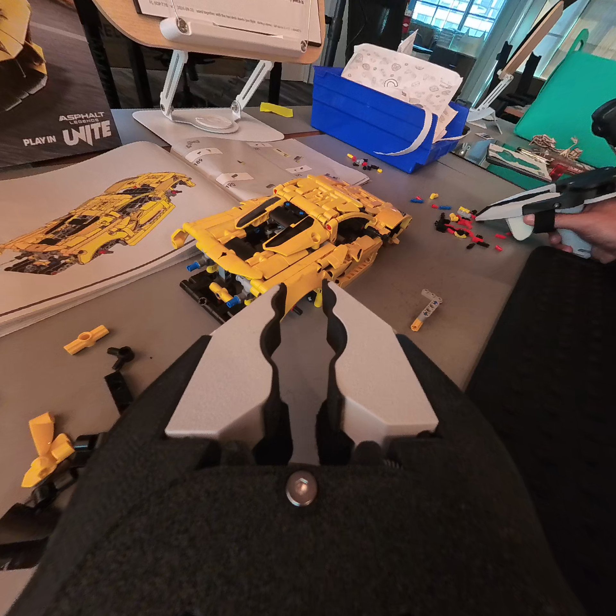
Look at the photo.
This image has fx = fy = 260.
(1) Which one is less deep in the scene, the point at (222,117) or the point at (471,339)?
[A] the point at (222,117)
[B] the point at (471,339)
Solution: B
(2) Depth of the point at (320,380) from the viewer?
[A] 13 cm
[B] 19 cm
Solution: B
(3) whats closer to the camera the point at (484,384) or the point at (109,476)
[A] the point at (484,384)
[B] the point at (109,476)
Solution: B
(4) please estimate depth for the point at (547,275)
[A] 70 cm
[B] 33 cm
[C] 150 cm
Solution: B
(5) Checking: how far is the point at (73,96) from my camera right now?
[A] 87 cm
[B] 42 cm
[C] 60 cm
[D] 29 cm
Solution: D
(6) How much distance lies between the point at (222,117) and the point at (109,476), point to point?
[A] 59 cm
[B] 39 cm
Solution: A
